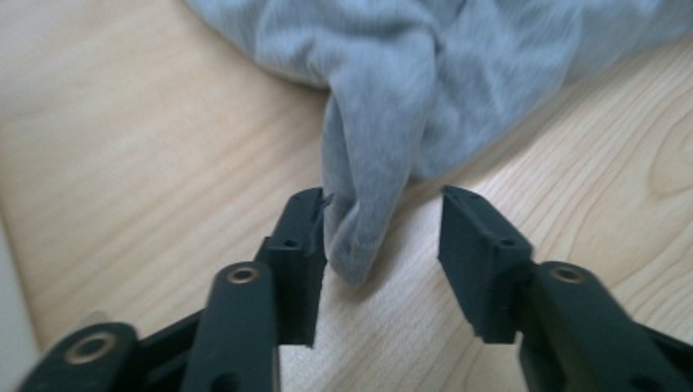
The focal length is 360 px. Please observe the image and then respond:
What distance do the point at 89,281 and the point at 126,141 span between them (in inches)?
2.65

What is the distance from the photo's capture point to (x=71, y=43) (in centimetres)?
21.0

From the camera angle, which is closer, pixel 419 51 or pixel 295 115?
pixel 419 51

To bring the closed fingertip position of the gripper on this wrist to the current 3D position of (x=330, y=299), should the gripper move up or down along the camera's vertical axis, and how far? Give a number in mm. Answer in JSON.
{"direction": "down", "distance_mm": 29}

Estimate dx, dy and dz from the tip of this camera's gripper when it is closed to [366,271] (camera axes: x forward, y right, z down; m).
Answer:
(0.004, -0.003, 0.018)

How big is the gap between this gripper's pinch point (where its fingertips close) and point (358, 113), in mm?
34

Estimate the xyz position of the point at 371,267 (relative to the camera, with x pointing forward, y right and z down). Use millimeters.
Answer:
(126, 9, 25)

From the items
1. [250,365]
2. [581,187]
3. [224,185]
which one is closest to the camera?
[250,365]

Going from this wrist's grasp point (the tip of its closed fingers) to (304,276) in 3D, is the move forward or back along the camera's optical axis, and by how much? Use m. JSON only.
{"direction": "back", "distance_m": 0.041}

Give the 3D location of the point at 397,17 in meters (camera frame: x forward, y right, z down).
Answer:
(0.119, 0.017, -0.061)

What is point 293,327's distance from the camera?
0.249 ft

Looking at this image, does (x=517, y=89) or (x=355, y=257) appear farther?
(x=517, y=89)

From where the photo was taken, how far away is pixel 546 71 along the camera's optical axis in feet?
0.446

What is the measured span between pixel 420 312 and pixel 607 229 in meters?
0.071

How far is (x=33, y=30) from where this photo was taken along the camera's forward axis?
220mm

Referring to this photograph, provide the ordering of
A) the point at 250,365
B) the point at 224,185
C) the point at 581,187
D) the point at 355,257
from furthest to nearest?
the point at 224,185 > the point at 581,187 > the point at 355,257 > the point at 250,365

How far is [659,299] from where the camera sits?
11.0cm

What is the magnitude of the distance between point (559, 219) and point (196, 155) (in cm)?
14.9

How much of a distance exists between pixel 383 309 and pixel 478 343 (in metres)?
0.031

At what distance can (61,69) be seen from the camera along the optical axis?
7.85 inches

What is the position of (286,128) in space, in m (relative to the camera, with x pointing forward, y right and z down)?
(0.159, -0.027, -0.030)

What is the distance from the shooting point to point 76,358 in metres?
0.051

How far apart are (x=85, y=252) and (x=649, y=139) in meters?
0.227

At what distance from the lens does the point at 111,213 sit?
15.1cm

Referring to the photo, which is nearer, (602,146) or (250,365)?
(250,365)

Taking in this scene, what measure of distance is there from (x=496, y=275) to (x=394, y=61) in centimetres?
6.9

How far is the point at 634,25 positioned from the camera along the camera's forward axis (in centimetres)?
13.9
